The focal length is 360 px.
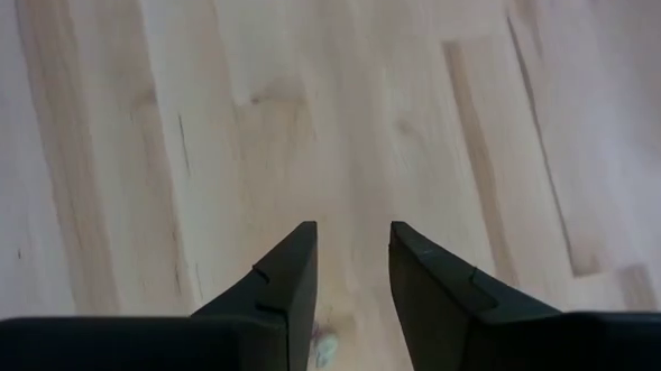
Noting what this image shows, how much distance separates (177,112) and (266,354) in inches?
8.14

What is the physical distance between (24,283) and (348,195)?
0.200m

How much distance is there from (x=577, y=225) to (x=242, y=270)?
19.9cm

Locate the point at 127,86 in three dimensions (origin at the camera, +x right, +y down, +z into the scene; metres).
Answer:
(-0.125, -0.061, 0.220)

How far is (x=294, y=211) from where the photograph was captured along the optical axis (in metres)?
0.216

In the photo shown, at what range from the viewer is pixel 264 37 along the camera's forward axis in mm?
222

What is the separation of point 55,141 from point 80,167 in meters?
0.023

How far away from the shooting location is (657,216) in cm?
21.7

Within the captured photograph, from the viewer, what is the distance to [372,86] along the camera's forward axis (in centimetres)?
22.1

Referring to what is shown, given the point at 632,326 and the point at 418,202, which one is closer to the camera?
the point at 632,326

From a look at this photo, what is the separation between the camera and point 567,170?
0.717 ft

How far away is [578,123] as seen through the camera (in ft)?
0.722

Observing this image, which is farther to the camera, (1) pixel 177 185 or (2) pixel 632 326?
(1) pixel 177 185

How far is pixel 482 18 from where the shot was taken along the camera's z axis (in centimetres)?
22.4

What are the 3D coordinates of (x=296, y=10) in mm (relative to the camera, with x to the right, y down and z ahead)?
(-21, -108, 223)

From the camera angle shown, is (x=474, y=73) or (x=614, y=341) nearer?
(x=614, y=341)

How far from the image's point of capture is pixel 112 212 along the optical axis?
0.708 feet
